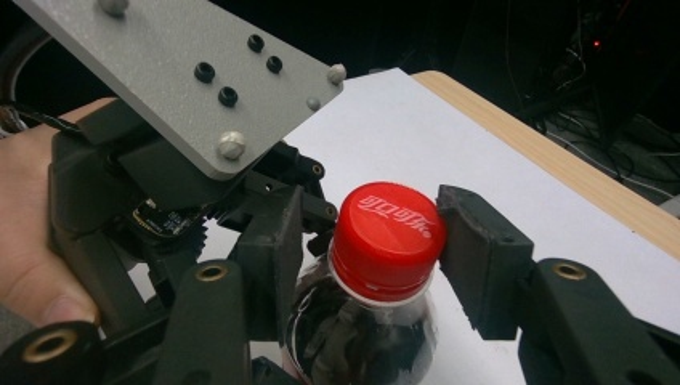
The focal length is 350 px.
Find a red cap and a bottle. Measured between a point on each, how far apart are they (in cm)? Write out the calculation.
Red cap: at (390, 231), depth: about 9.1 cm
Bottle: at (361, 328), depth: about 11.2 cm
Difference across the image: about 3.4 cm
Depth difference = 11.2 - 9.1 = 2.1 cm
Straight-line distance = sqrt(difference across the image^2 + depth difference^2) = sqrt(3.4^2 + 2.1^2) = 4.0 cm
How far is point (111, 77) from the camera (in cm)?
7.5
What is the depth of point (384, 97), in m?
0.518
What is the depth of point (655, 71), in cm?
128.2
